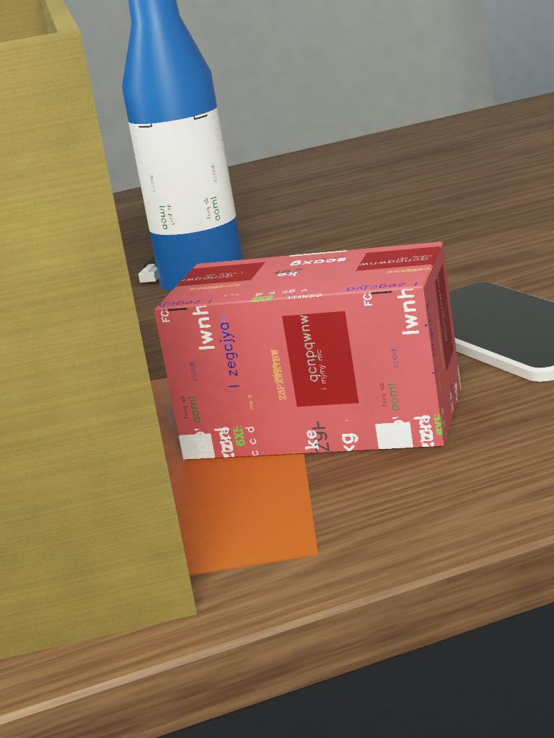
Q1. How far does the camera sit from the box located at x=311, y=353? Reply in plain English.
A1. From where the picture was taken, the box located at x=311, y=353 is about 65.2 cm away.

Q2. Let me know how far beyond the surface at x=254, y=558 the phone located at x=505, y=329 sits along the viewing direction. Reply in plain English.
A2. How much farther the phone located at x=505, y=329 is than the surface at x=254, y=558 from the camera: 19.0 cm.

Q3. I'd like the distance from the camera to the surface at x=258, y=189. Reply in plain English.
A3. From the lens, the surface at x=258, y=189 is about 123.1 cm away.

